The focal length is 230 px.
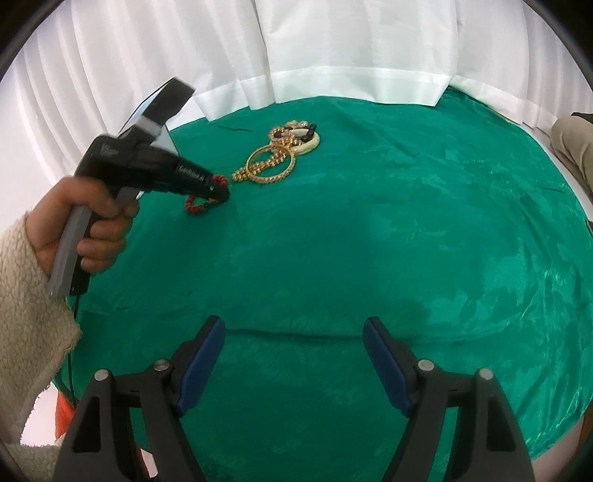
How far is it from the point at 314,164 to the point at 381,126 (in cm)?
15.9

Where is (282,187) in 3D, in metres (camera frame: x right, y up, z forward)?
(-0.013, 0.079, 0.255)

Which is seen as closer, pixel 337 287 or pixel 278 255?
pixel 337 287

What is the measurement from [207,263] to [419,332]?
0.189 meters

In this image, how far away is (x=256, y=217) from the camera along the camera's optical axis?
232 millimetres

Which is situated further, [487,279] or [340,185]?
[340,185]

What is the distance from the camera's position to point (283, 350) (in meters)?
0.144

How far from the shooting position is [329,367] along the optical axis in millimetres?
131

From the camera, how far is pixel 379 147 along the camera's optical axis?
0.270 m

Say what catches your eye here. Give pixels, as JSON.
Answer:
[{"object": "white curtain", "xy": [352, 44]}, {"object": "fleece sleeve", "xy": [26, 296]}, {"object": "red bracelet", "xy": [193, 206]}]

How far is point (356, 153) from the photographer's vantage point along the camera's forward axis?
27.2cm

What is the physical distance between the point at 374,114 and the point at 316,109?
0.123m

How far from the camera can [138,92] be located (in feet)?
1.518

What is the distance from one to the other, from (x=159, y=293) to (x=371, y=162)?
11.13 inches

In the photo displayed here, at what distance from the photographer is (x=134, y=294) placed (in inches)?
7.89

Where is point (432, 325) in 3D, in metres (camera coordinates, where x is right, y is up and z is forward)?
(0.096, -0.048, 0.131)

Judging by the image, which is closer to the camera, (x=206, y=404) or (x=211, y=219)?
(x=206, y=404)

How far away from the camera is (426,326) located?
0.132 metres
